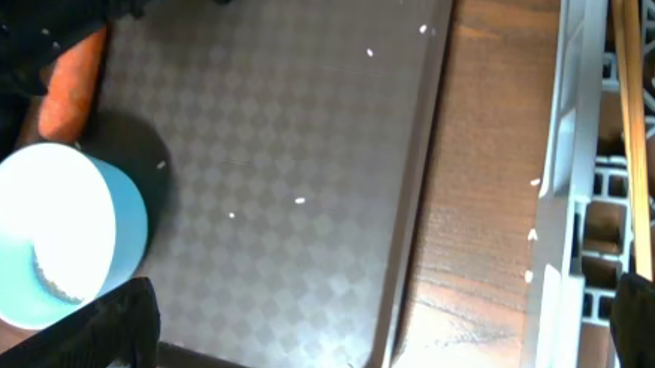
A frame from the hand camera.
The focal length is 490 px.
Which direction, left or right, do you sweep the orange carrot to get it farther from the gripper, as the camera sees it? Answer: left
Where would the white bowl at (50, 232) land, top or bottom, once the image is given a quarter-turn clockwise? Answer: top
